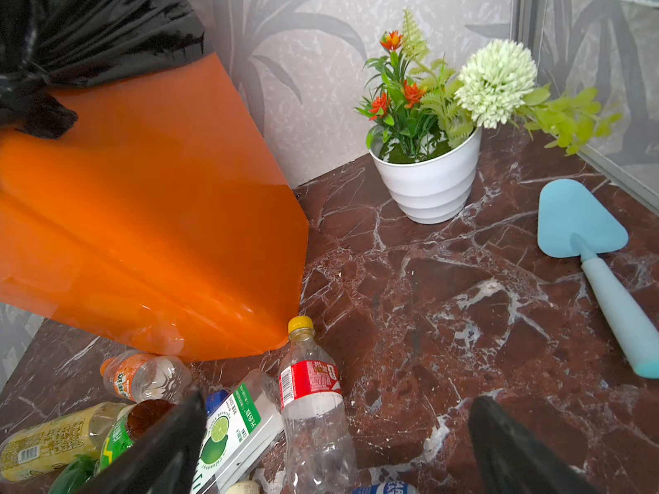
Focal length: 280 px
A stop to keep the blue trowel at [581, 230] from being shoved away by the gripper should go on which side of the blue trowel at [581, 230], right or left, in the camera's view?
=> right
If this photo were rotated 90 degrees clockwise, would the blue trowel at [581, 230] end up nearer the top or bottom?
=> bottom
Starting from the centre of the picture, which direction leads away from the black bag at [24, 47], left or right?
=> right
